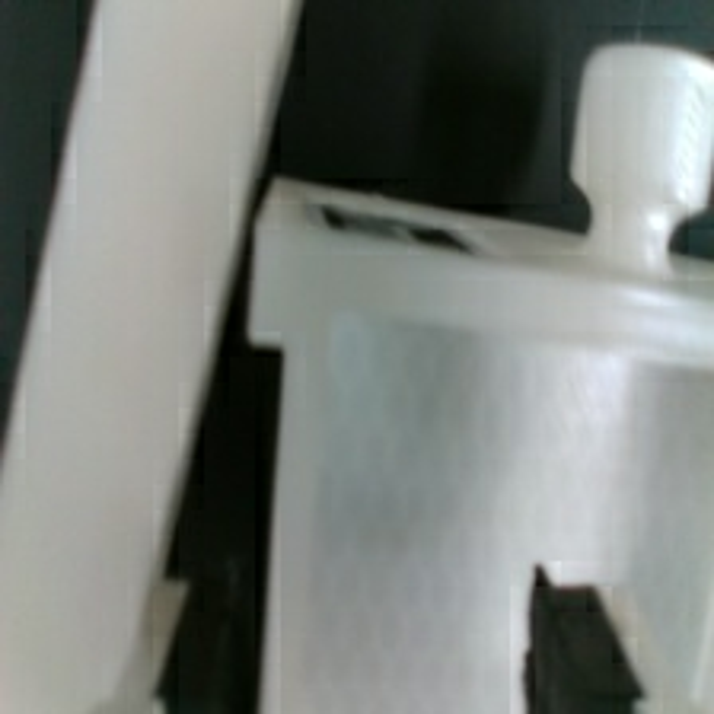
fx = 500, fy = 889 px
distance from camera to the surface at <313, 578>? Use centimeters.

11.1

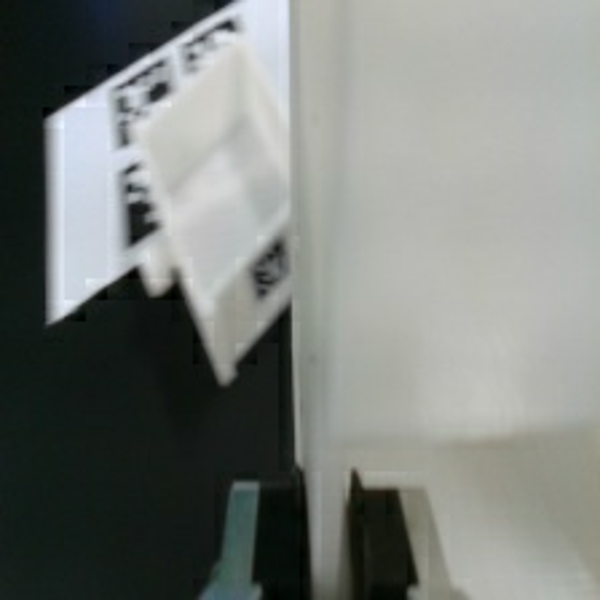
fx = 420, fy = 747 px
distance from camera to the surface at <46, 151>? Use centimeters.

34.4

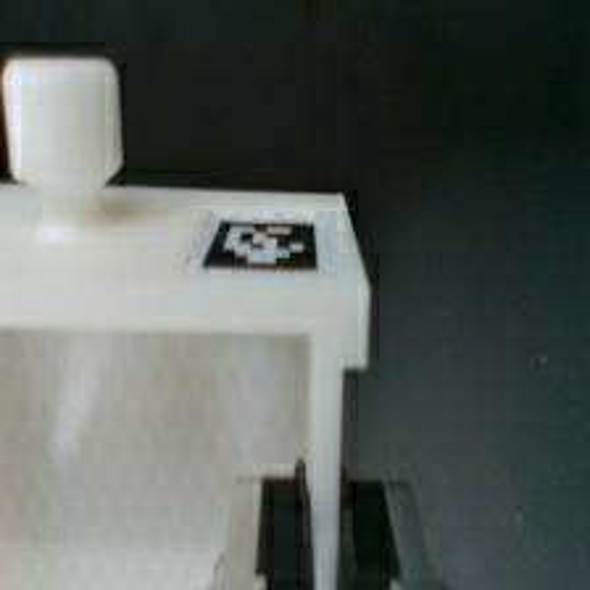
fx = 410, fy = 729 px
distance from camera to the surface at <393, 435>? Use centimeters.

12.1

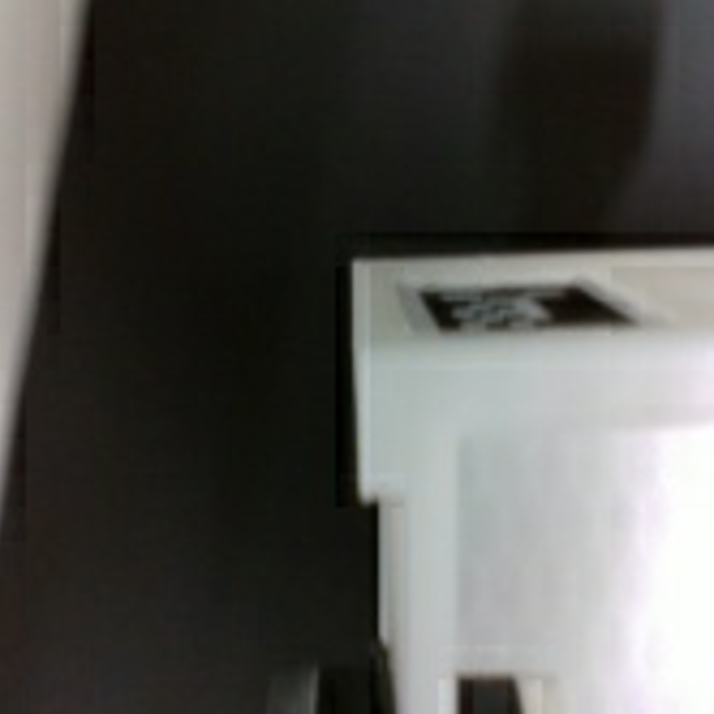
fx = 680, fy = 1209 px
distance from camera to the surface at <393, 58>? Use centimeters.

11.0

